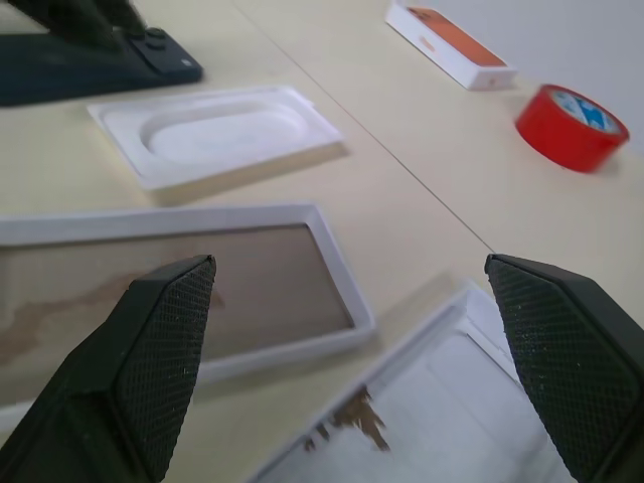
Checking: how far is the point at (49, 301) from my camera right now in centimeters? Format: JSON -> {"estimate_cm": 18.2}
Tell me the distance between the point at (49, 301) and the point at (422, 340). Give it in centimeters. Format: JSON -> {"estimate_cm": 19.1}
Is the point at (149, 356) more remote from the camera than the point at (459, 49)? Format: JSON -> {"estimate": false}
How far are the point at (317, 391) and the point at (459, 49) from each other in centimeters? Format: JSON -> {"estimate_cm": 48.6}
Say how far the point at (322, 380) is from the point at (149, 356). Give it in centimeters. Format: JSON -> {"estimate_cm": 14.8}
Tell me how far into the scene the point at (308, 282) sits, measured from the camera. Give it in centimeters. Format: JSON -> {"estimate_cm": 23.4}
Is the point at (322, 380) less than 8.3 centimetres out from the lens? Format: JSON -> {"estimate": false}
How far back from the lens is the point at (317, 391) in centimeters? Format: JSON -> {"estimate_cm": 19.5}
